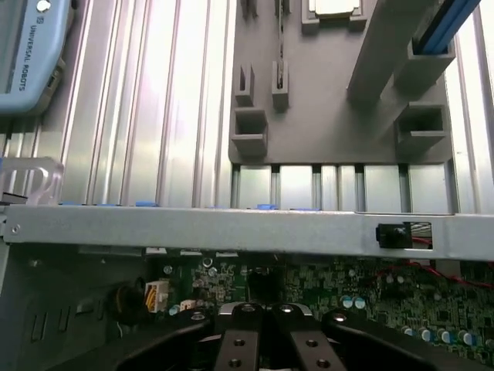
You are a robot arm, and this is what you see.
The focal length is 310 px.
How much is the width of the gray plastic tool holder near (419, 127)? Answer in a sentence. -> To fit around the gray plastic tool holder near (419, 127), the fingers should spread 4.0 centimetres.
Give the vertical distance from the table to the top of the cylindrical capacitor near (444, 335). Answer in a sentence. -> The top of the cylindrical capacitor near (444, 335) is 2.8 centimetres above the table.
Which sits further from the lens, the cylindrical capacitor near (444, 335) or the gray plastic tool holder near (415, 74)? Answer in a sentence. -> Of the gray plastic tool holder near (415, 74) and the cylindrical capacitor near (444, 335), the one with the larger depth is the gray plastic tool holder.
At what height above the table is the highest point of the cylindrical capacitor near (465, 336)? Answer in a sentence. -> Measured up from the table, the highest point of the cylindrical capacitor near (465, 336) is at 2.7 centimetres.
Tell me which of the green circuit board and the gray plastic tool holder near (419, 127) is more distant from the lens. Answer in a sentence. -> Of the green circuit board and the gray plastic tool holder near (419, 127), the one sitting further away is the gray plastic tool holder.
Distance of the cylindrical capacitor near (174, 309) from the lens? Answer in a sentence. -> The distance between the camera and the cylindrical capacitor near (174, 309) comes out to 26.2 centimetres.
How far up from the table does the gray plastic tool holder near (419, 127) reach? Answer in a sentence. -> The gray plastic tool holder near (419, 127) stands 4.5 centimetres high.
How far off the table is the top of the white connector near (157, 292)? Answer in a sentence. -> Measured up from the table, the highest point of the white connector near (157, 292) is at 4.7 centimetres.
